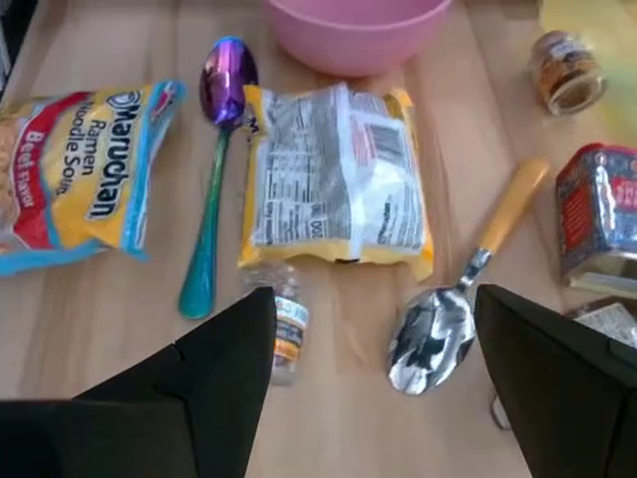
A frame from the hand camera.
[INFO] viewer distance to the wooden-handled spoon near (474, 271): 25.5 cm
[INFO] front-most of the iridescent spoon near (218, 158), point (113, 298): point (113, 298)
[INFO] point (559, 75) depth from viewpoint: 30.3 cm
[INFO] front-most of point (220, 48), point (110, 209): point (110, 209)
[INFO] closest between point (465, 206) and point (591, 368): point (591, 368)
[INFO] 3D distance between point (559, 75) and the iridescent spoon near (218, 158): 25.3 cm
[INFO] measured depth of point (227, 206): 28.6 cm
